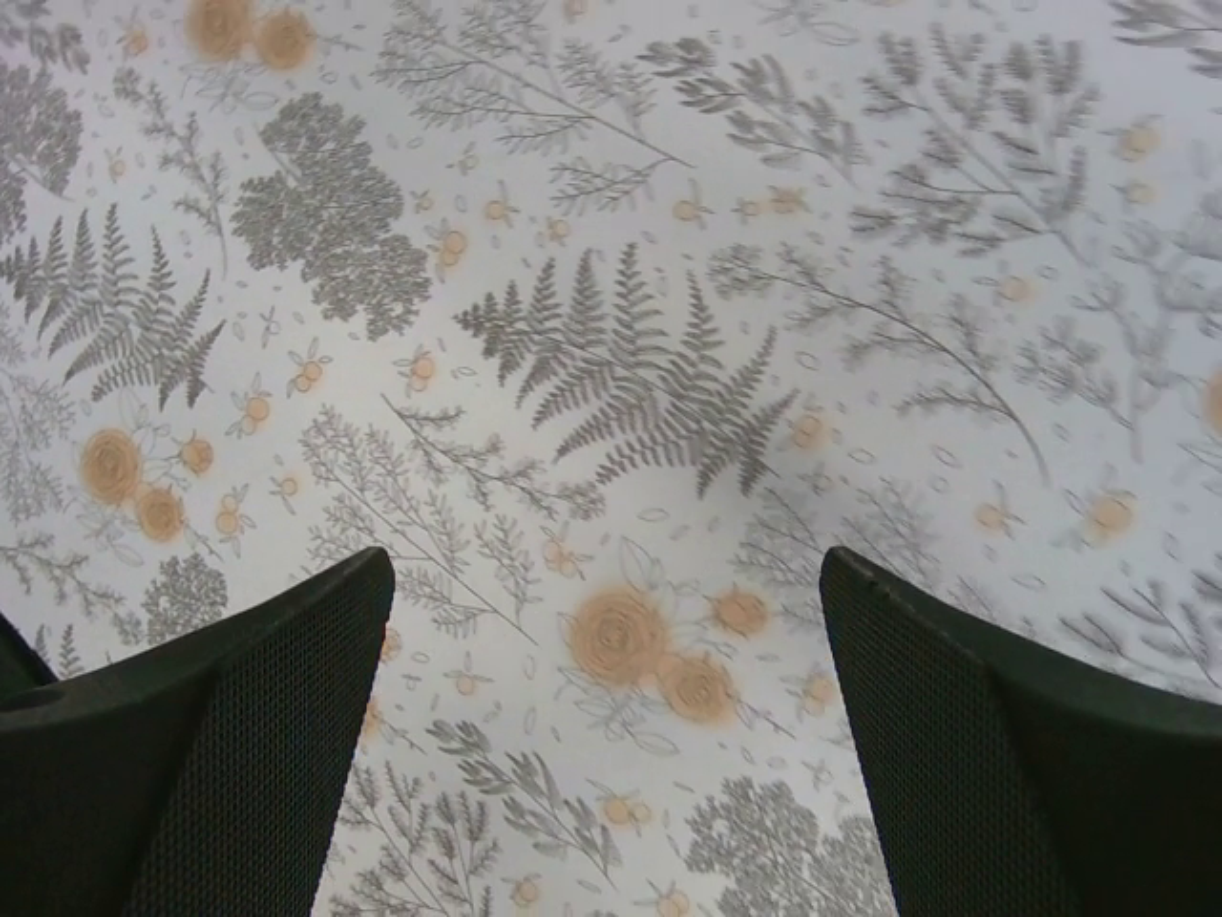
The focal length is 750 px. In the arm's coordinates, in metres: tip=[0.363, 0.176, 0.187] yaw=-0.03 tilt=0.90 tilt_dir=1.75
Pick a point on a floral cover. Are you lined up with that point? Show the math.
Floral cover: pixel (611, 404)
Going straight down, the gripper lands at: (714, 513)
Error right in the picture: about -0.044 m
Error up in the picture: about 0.048 m
Picture right, in the arm's axes = (cos(yaw), sin(yaw)) = (cos(-0.03), sin(-0.03)) = (1.000, -0.030)
Picture up, in the arm's axes = (-sin(yaw), cos(yaw)) = (0.030, 1.000)
Move = error right * picture right + error up * picture up = -0.044 * (1.000, -0.030) + 0.048 * (0.030, 1.000) = (-0.043, 0.049) m
Goal = tip + move = (0.363, 0.176) + (-0.043, 0.049) = (0.320, 0.225) m
Length of the move = sqrt((-0.043)^2 + 0.049^2) = 0.065 m
Lined up (within 0.02 m)? 0.065 >= 0.02, so no
